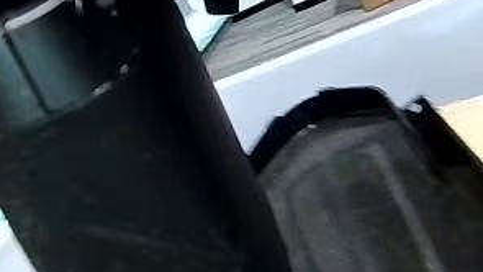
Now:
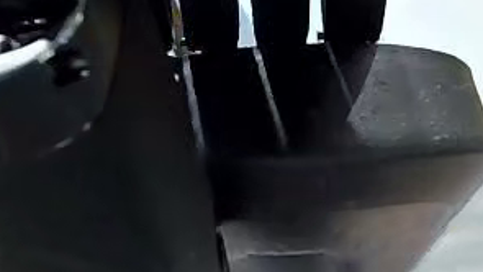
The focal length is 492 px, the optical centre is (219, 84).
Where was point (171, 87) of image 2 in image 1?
moved
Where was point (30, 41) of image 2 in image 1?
moved
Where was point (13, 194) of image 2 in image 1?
on the gripper
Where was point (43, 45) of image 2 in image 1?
moved
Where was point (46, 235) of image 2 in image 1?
on the gripper
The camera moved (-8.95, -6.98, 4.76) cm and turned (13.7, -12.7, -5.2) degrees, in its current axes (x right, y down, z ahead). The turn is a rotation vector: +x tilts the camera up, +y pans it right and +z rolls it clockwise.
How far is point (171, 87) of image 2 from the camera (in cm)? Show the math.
Match in image 1: it moved, so can't triangulate
Depth by eye: about 8.0 cm
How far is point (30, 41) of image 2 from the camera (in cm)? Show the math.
Match in image 1: it moved, so can't triangulate
Depth by eye: about 6.4 cm
